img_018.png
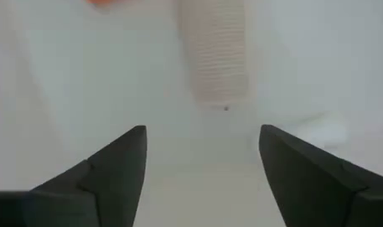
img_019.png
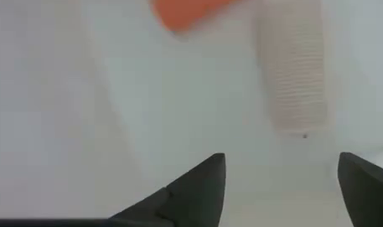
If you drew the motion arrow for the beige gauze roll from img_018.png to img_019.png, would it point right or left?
right
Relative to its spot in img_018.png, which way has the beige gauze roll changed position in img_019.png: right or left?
right
